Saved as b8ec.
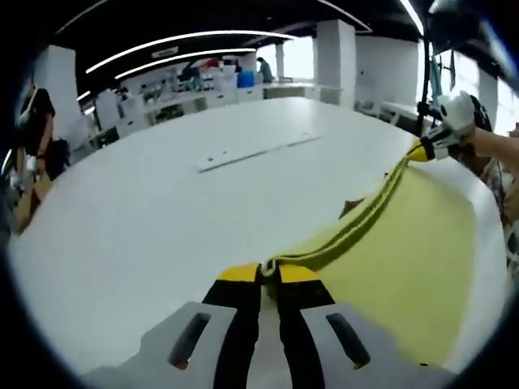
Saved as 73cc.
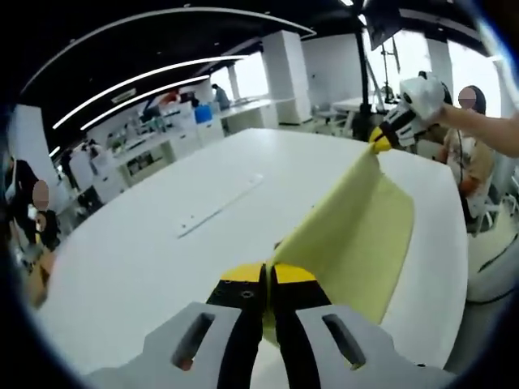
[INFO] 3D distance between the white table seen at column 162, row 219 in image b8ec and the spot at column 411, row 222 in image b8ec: 12.3 in
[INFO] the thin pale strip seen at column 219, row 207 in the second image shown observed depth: 16.7 in
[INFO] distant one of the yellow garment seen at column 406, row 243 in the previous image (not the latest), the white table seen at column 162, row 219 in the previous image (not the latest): the white table
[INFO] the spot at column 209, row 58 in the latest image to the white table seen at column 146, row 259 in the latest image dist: 229.3 in
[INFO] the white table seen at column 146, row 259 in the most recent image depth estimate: 11.7 in
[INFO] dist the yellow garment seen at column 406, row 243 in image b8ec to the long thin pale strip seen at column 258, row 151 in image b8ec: 10.9 in
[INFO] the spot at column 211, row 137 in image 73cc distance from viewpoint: 88.1 in
